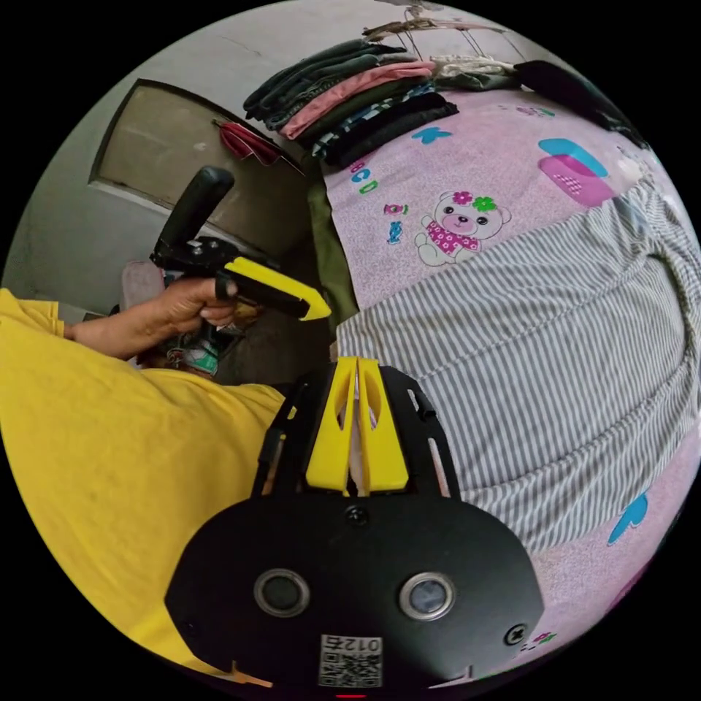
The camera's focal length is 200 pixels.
1. Is pixel (317, 446) nearer the camera than pixel (426, 317), or is it the reverse? Format: JSON
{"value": "pixel (317, 446)"}
2. How far away does pixel (382, 190) sit from the point where this was shot? (in cm) No need to be exact. Format: JSON
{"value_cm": 29}
3. Tell me the distance from the camera to pixel (422, 262). (in cm) No need to be exact. Format: JSON
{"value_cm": 23}
4. Identify whichever of pixel (434, 281) and pixel (272, 344) lies farther from the camera. Format: JSON
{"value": "pixel (272, 344)"}
5. quick q: pixel (332, 438) under 5.2 cm from the cam? Format: JSON
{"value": false}
6. Distance, pixel (434, 281) to pixel (332, 438)? (in cm) No need to be exact. Format: JSON
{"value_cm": 20}
